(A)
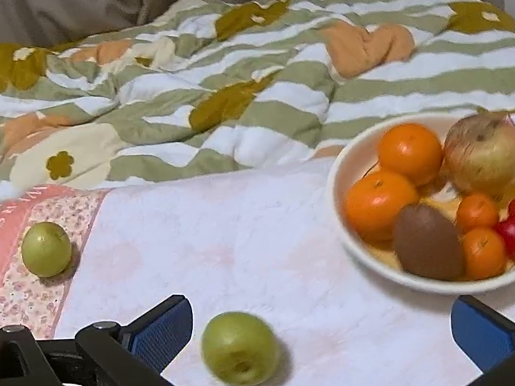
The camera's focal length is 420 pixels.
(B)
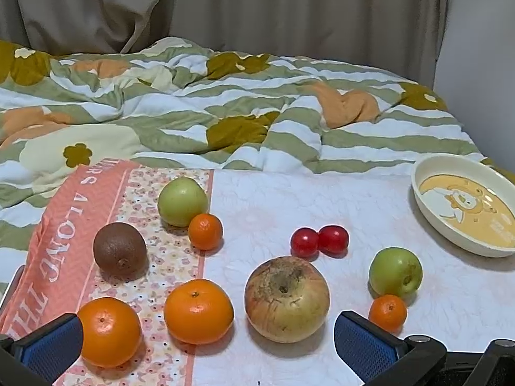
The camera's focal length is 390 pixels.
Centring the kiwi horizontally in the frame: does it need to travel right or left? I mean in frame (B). right
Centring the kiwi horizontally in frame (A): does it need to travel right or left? left
